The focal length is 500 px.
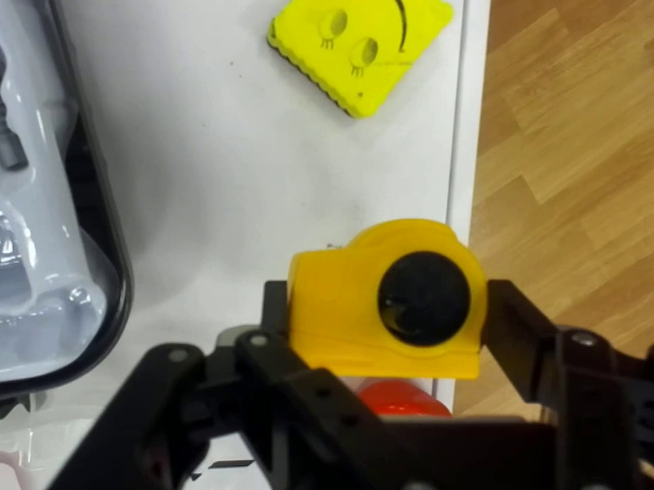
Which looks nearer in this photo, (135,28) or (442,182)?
(135,28)

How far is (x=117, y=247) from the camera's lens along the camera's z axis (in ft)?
0.552

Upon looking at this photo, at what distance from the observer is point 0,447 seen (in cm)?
21.4

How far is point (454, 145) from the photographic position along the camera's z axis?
220 millimetres

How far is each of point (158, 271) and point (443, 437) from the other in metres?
0.157

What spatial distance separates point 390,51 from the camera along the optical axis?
18.6 centimetres

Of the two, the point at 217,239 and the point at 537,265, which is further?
the point at 537,265

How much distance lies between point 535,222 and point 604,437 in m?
0.302

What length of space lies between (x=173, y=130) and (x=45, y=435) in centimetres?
14.8

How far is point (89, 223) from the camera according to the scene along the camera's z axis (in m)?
0.161

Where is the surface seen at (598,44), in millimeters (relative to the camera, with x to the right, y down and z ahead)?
(178, -132, 341)

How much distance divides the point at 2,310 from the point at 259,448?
108mm

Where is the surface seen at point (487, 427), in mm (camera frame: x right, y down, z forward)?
(30, 35, 97)

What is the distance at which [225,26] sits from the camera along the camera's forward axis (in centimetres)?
19.6

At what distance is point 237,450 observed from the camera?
0.241m

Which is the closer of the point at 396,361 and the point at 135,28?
the point at 396,361

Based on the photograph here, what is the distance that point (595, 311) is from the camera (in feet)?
1.289

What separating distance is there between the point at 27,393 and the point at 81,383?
0.156ft

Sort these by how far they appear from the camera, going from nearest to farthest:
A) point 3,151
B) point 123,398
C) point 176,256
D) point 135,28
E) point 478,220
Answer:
point 123,398 < point 3,151 < point 135,28 < point 176,256 < point 478,220

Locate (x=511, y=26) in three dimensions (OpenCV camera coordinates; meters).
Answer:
(0.117, -0.140, 0.328)

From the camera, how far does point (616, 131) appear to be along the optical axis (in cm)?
35.9

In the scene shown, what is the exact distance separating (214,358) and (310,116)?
12.2cm

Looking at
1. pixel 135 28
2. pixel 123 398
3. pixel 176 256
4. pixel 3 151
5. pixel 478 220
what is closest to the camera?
pixel 123 398
